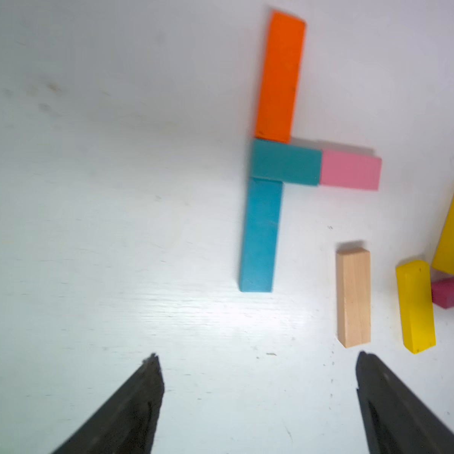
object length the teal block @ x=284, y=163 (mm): 59
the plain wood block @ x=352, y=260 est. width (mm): 32
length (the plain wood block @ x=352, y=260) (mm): 91
